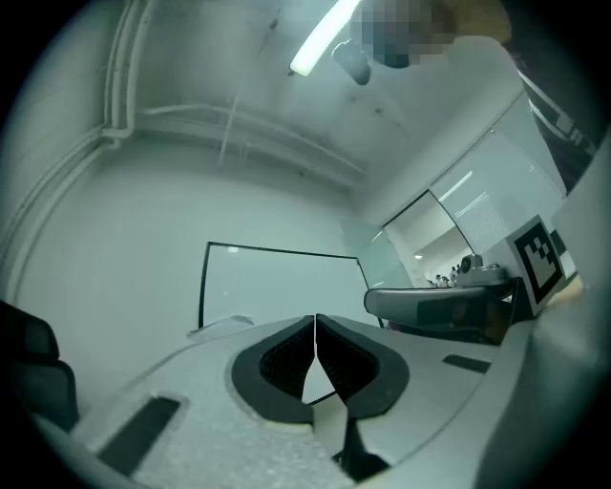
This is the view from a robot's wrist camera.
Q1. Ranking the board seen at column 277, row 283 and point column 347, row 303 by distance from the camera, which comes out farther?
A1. Point column 347, row 303

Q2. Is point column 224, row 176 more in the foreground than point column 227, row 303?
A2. No

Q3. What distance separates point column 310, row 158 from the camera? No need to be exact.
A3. 7 feet

